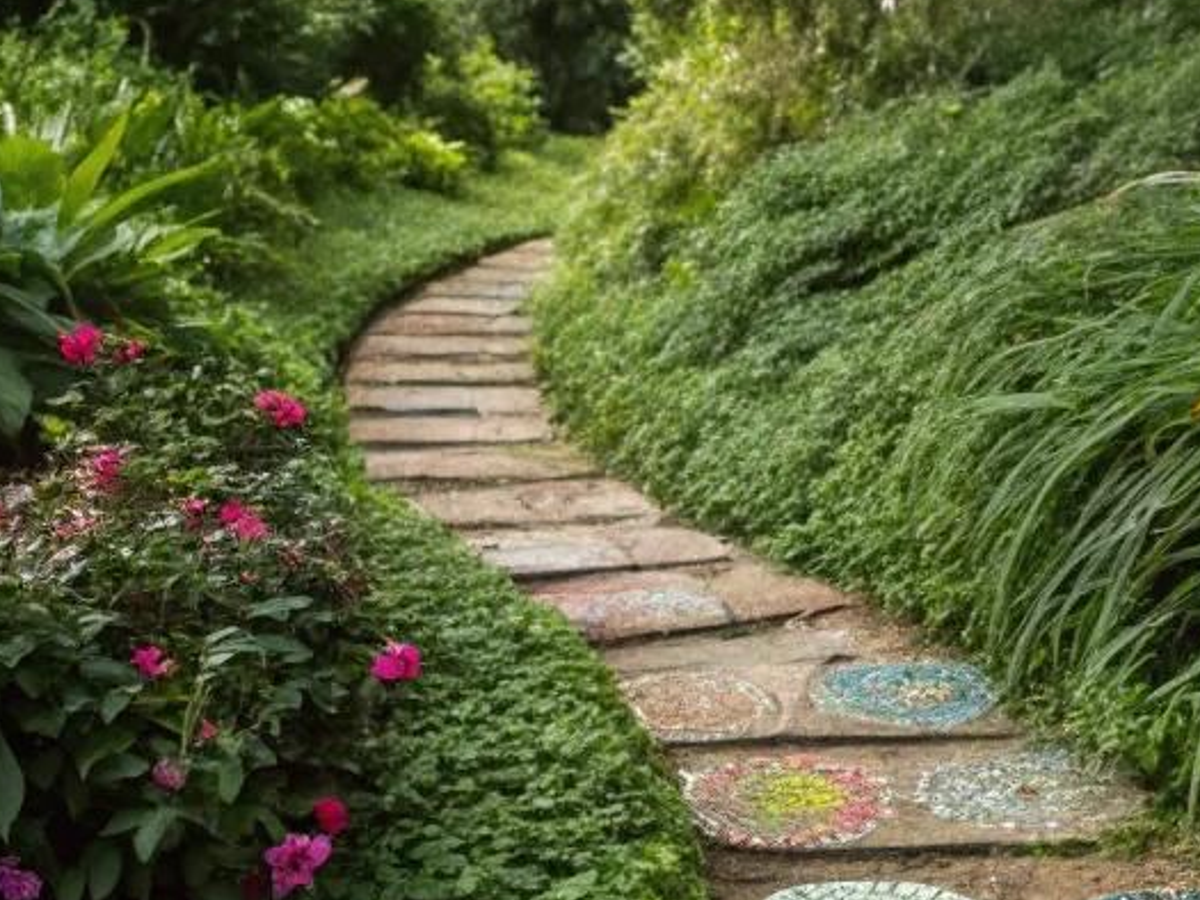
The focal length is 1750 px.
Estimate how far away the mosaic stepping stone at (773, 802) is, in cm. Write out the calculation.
Edges: (688, 805), (891, 796)
Actual size ≈ 37.0 cm
Apparent size = √((891 − 688)² + (805 − 796)²) = 203 px
Depth = focal length × actual size ÷ apparent size = 1750 × 37.0 ÷ 203 = 319.0 cm
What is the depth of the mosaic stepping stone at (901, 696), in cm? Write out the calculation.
Edges: (810, 696), (996, 696)
Actual size ≈ 38.6 cm
Apparent size = 996 − 810 = 186 px
Depth = focal length × actual size ÷ apparent size = 1750 × 38.6 ÷ 186 = 363.2 cm
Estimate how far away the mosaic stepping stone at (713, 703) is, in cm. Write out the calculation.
Edges: (630, 708), (784, 702)
Actual size ≈ 31.6 cm
Apparent size = √((784 − 630)² + (708 − 702)²) = 154 px
Depth = focal length × actual size ÷ apparent size = 1750 × 31.6 ÷ 154 = 359.1 cm
